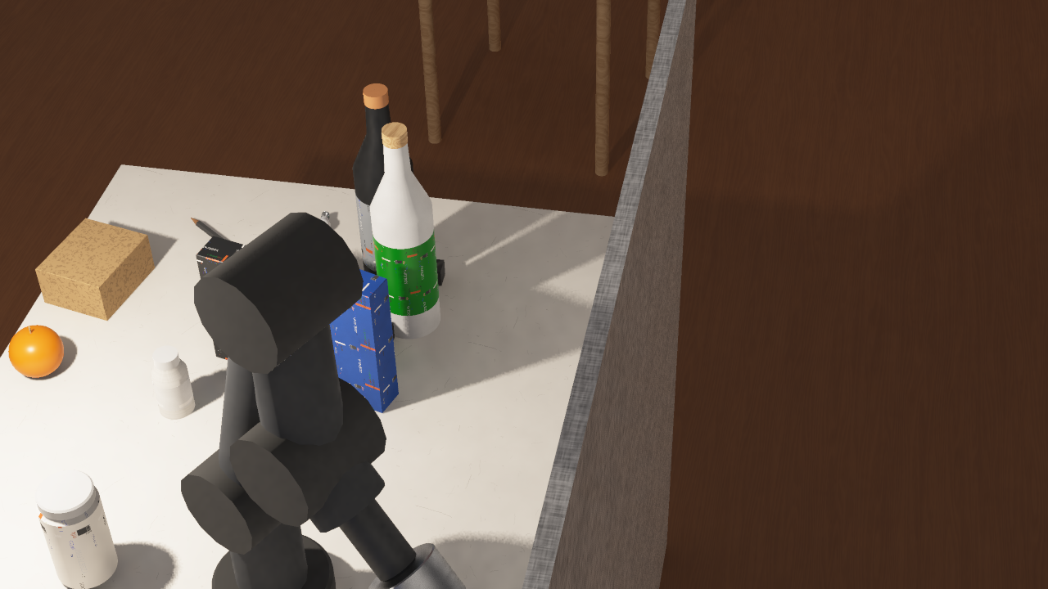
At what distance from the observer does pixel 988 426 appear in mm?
2923

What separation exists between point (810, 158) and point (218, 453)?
212.6 centimetres

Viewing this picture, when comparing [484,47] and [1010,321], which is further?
[484,47]

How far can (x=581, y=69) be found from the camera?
12.458 feet

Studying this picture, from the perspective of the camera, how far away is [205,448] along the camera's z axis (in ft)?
6.48

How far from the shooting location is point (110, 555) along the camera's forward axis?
1.81 meters

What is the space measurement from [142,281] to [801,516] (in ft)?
3.92

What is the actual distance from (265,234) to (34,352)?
71.5 centimetres

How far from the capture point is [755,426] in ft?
9.63

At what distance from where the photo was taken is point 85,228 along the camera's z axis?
220.2 cm

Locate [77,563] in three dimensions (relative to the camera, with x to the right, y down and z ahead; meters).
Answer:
(-0.482, 0.290, 1.784)

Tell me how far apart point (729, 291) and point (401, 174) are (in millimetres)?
1361

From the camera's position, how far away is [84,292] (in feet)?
6.99

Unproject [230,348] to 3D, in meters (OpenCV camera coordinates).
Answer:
(-0.256, 0.047, 1.442)

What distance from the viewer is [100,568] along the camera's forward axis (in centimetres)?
180.5

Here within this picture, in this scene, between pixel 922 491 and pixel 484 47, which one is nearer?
pixel 922 491

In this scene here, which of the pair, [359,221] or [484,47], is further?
[484,47]
